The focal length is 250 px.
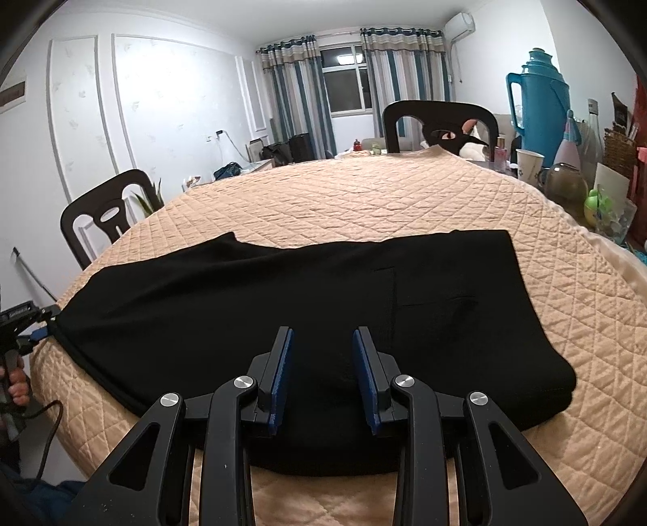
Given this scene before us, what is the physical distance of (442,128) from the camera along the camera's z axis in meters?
0.621

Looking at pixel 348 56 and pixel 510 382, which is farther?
pixel 348 56

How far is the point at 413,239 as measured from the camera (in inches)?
8.10

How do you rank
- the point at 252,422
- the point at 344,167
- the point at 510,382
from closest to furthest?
the point at 252,422, the point at 510,382, the point at 344,167

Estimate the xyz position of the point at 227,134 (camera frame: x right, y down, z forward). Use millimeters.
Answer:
(-1151, -1656, 2565)

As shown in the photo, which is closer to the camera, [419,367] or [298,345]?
[419,367]

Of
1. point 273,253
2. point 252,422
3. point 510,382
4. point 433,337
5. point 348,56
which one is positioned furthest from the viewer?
point 348,56

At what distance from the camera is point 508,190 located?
0.316 metres

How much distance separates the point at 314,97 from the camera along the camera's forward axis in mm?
3516

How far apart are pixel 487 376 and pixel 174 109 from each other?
2649 millimetres

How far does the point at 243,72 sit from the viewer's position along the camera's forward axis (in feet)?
8.951

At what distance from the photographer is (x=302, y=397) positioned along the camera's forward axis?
0.390 ft

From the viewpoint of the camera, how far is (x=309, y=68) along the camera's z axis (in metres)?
3.194

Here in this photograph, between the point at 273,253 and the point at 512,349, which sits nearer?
the point at 512,349

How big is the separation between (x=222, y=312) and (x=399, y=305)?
0.453 ft

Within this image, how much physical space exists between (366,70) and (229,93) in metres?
2.333

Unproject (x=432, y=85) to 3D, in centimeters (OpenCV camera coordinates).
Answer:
(187.8, -311.0, 302.3)

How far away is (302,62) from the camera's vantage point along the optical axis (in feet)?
10.312

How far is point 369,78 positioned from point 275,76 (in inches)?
63.81

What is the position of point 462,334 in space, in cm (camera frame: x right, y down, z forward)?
(8.1, 3.7, 12.4)

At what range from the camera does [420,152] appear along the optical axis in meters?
0.628

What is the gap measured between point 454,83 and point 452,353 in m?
4.780

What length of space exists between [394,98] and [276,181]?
13.325 feet
